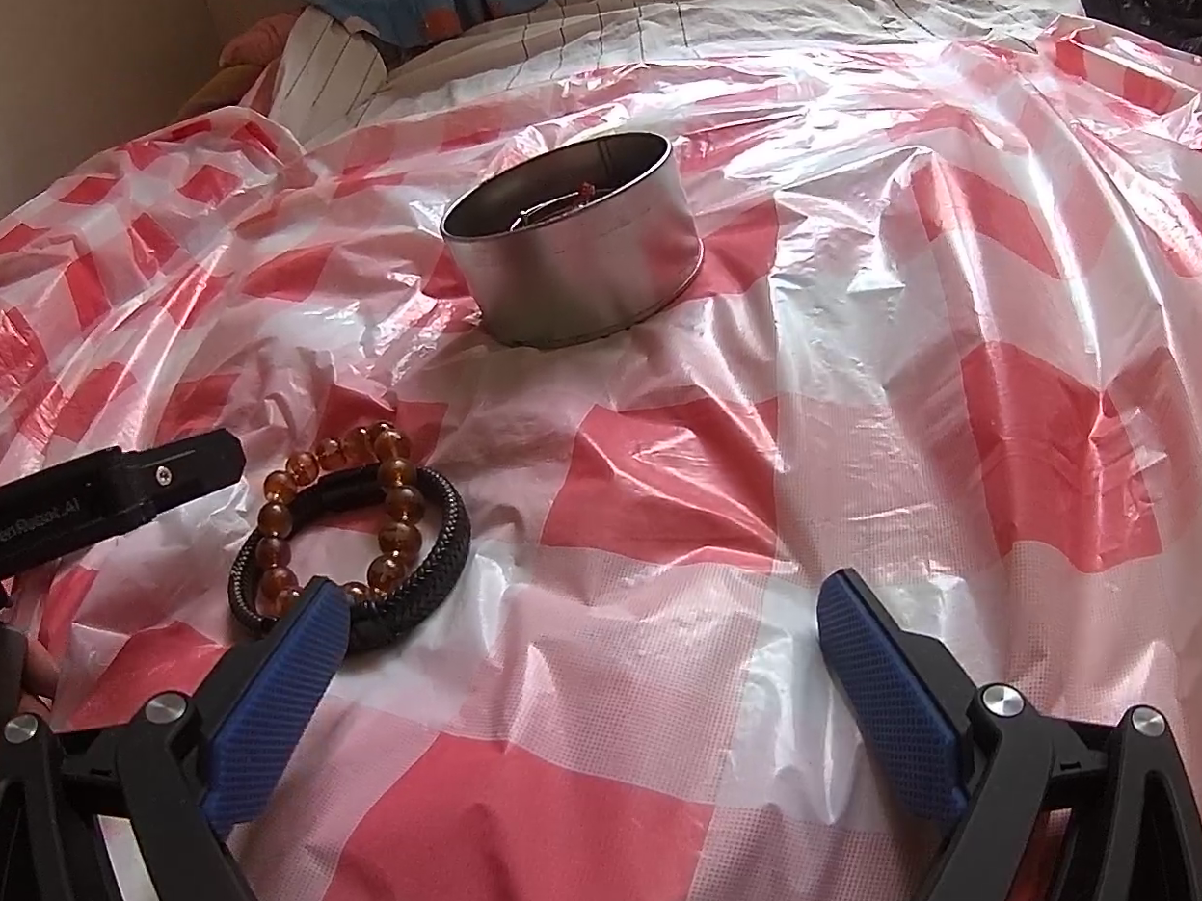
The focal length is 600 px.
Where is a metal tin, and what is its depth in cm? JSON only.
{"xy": [556, 262], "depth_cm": 19.7}
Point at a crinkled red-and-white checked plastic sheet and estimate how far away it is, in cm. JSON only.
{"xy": [1011, 332], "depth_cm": 12.8}
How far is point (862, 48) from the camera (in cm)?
41.0
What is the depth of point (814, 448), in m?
0.140
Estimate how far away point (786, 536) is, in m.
0.127
